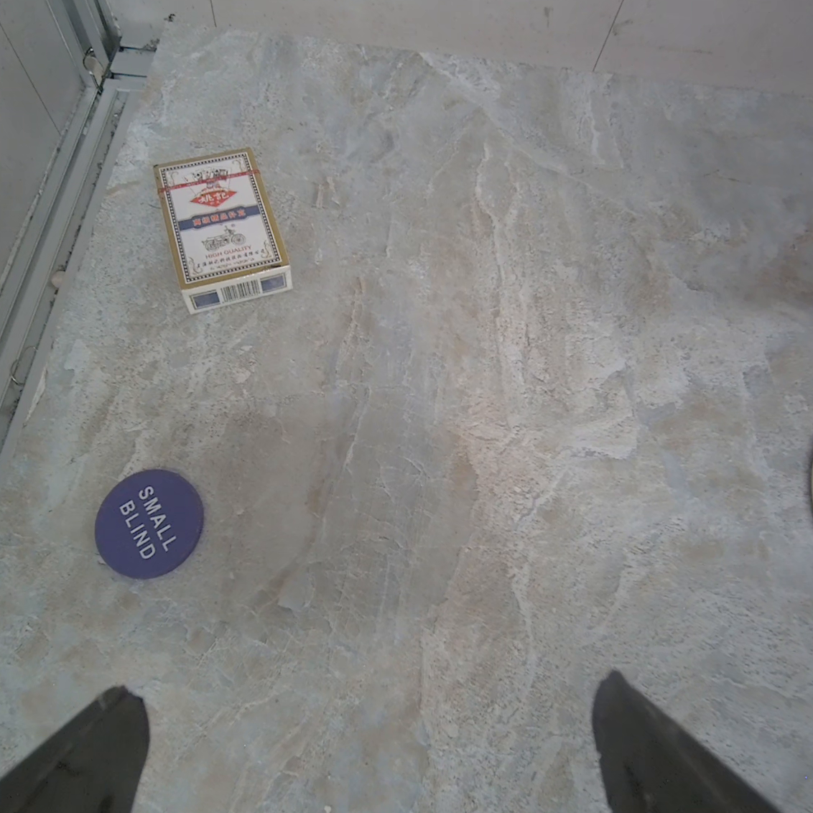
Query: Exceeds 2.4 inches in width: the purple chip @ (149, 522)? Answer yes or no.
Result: No.
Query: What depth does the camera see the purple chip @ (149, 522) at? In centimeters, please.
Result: Roughly 21.9 centimeters from the viewpoint.
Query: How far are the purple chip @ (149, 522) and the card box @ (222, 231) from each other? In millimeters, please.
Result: About 150 millimeters.
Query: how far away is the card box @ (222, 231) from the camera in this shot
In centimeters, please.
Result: Approximately 26.5 centimeters.
